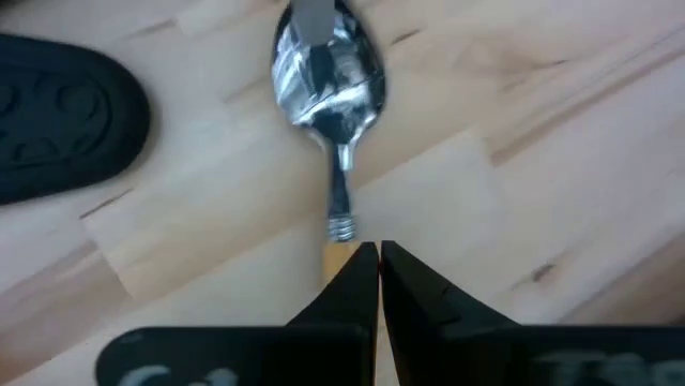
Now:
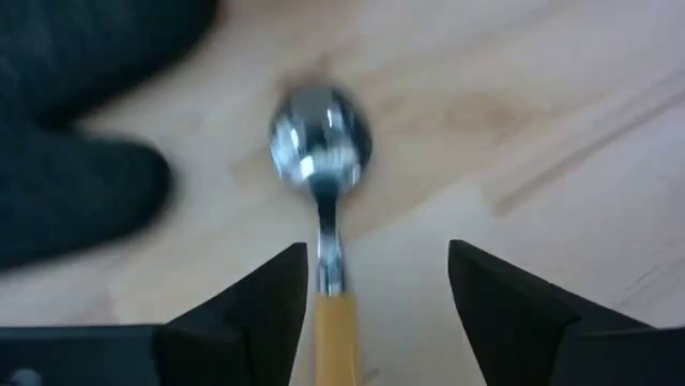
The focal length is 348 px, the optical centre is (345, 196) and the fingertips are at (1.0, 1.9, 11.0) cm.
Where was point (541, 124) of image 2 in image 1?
[545, 75]
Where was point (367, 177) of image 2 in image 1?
[379, 121]
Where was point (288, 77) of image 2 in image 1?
out of view
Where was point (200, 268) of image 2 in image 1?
[195, 212]
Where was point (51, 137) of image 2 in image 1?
out of view
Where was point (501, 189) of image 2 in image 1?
[500, 140]
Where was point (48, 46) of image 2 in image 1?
out of view
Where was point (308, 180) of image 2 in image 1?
[318, 124]
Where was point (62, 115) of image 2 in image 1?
out of view
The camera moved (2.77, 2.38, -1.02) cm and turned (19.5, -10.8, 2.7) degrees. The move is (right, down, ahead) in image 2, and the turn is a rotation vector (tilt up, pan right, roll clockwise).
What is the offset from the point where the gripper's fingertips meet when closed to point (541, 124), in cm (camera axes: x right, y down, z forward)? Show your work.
Same point in image 1: (545, 75)
Lens distortion: small
Without the rotation = (545, 75) rotated by (-19.5, 10.8, -2.7) degrees = (623, 179)
Disparity in x = 623 - 541 = 82 px
Pixels from centre = 623 - 345 = 278 px
Depth = (focal length * move right - pixels from centre * move ahead) / disparity = (348 * 2.77 - 278 * (-1.02)) / 82 = (963.96 - (-283.56)) / 82 = 1247.52 / 82 = 15.2 cm
Right of the camera = (x - centre x) * depth / focal length = (541 - 345) * 15.2 / 348 = 8.6 cm
Down from the camera = (y - centre y) * depth / focal length = (124 - 196) * 15.2 / 348 = -3.1 cm
Offset = (right, down, depth) - fingertips = (8.6, -3.1, 15.2) - (1.0, 1.9, 11.0) = (7.6, -5.0, 4.2) cm
Between the fingers? no
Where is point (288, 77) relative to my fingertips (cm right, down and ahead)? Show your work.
Same point in image 1: out of view, so can't triangulate
Depth by eye: about 16.4 cm
Right of the camera = (x - centre x) * depth / focal length = (288 - 345) * 16.4 / 348 = -2.7 cm
Down from the camera = (y - centre y) * depth / focal length = (77 - 196) * 16.4 / 348 = -5.6 cm
Offset = (right, down, depth) - fingertips = (-2.7, -5.6, 16.4) - (1.0, 1.9, 11.0) = (-3.7, -7.5, 5.4) cm
Between the fingers? no
